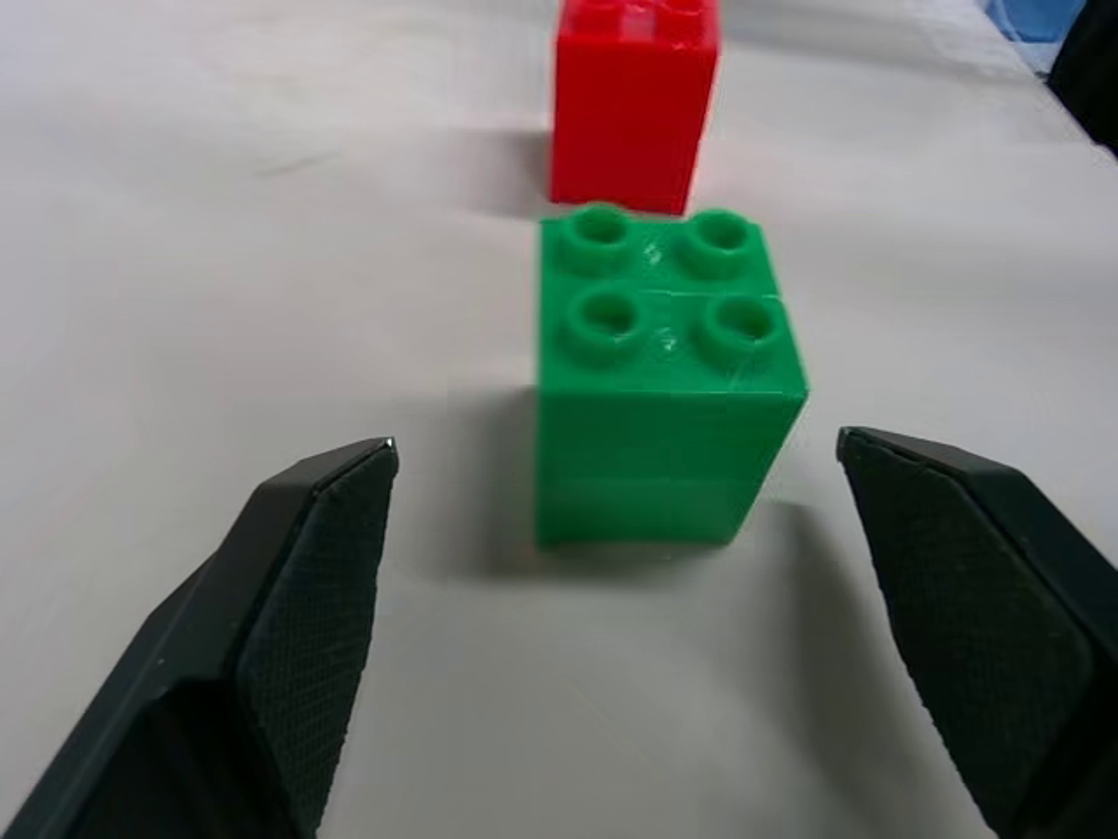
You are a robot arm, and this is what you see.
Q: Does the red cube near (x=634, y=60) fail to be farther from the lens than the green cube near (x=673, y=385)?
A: No
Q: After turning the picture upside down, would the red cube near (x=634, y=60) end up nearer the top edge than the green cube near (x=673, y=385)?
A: No
